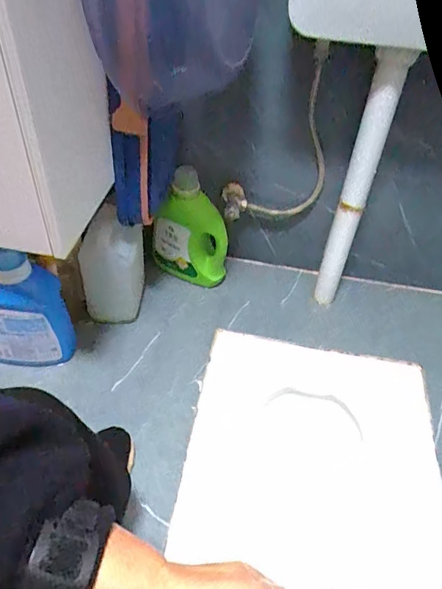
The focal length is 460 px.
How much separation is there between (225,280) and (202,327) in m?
0.153

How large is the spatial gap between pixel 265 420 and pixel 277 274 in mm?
354

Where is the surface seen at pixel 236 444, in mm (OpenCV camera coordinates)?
(29, 286, 870)

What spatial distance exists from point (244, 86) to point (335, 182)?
0.973ft

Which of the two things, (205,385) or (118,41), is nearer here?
(118,41)

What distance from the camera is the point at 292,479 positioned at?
857 mm

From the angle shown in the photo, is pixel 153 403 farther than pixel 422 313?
No

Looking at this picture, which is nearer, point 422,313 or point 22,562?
point 22,562

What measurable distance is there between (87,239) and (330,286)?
0.535 m

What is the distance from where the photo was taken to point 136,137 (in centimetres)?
70.2

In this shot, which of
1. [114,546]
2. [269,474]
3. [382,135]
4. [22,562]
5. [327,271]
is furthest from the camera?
[327,271]

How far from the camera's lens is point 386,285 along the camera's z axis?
3.649ft

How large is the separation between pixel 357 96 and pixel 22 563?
0.829 metres

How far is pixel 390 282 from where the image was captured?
111.0cm

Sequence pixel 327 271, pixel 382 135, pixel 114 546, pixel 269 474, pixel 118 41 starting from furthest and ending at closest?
pixel 327 271
pixel 269 474
pixel 382 135
pixel 118 41
pixel 114 546

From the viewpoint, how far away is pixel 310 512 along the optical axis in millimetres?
820

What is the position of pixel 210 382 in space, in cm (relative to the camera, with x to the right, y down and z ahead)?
(-2.1, 17.5, 91.1)

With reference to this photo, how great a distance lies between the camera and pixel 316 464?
0.870 metres

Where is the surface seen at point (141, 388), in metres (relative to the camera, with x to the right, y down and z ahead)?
(-0.154, 0.181, 0.883)

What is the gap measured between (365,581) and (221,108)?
0.821 metres

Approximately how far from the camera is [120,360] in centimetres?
91.1

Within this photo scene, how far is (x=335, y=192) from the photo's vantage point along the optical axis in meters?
0.978

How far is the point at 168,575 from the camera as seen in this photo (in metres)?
0.278
